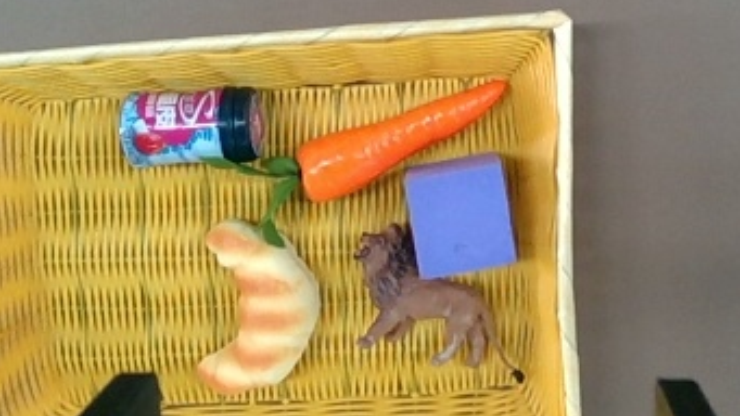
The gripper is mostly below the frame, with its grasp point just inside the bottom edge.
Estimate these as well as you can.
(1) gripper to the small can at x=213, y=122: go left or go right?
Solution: left
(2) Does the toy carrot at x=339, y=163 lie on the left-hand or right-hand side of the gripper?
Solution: left
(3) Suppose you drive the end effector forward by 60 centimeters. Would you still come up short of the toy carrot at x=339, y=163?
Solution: no
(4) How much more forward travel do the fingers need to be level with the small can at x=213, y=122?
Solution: around 0.349 meters
